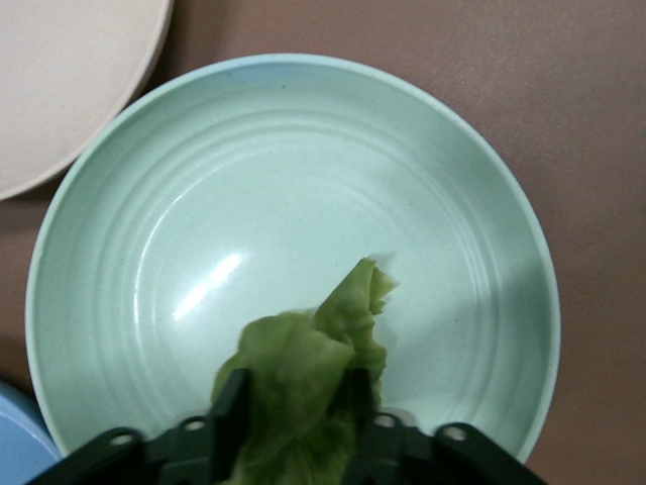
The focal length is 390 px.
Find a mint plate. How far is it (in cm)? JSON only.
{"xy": [202, 202], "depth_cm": 16.5}
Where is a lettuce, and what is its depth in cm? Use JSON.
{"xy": [304, 369], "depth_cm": 13.8}
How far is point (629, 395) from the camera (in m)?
0.15
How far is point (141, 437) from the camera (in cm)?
11.3
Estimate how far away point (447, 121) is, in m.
0.14
